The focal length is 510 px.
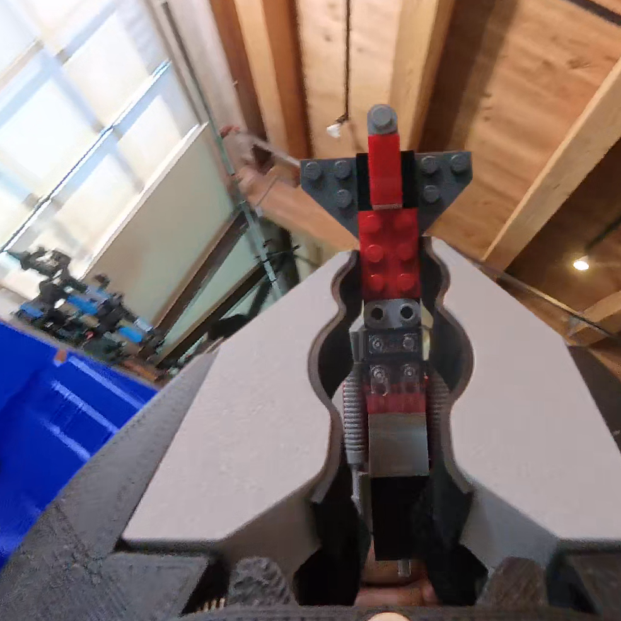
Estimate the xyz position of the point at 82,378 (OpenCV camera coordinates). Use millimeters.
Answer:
(-194, 60, 482)

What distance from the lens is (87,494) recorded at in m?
0.07

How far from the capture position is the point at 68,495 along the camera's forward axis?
0.08 m

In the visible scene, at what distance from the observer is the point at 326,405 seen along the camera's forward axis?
0.278 feet

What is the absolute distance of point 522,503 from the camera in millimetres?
64

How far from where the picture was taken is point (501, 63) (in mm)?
3051

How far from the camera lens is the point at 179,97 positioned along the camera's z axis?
438.9 cm

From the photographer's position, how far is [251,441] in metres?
0.08

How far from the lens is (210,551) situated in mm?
66

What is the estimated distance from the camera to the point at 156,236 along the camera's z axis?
5149 mm
